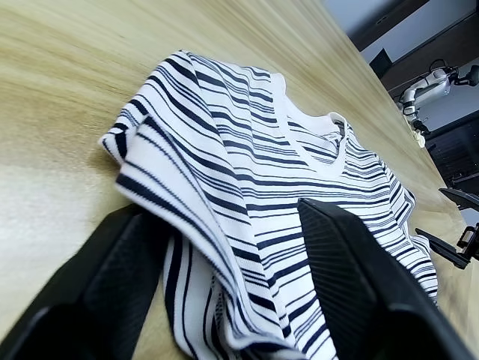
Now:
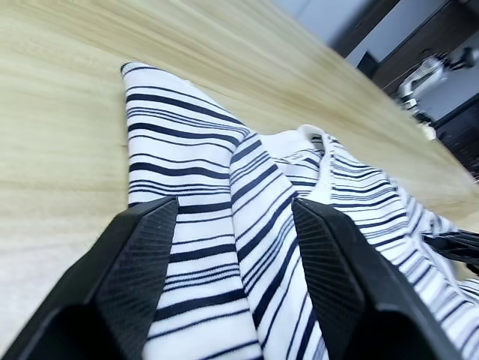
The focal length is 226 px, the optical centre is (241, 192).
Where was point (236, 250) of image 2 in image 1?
moved
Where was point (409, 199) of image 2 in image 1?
[392, 178]
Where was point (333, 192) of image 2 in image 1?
[345, 164]
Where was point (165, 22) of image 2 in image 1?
out of view
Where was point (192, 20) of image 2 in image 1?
out of view
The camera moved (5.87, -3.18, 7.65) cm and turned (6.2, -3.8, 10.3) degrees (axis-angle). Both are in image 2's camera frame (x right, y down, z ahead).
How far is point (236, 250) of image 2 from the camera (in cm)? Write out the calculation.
In image 1: it moved, so can't triangulate
Estimated depth ≈ 11.6 cm
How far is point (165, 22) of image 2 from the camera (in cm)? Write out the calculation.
In image 1: out of view, so can't triangulate
Estimated depth ≈ 21.0 cm
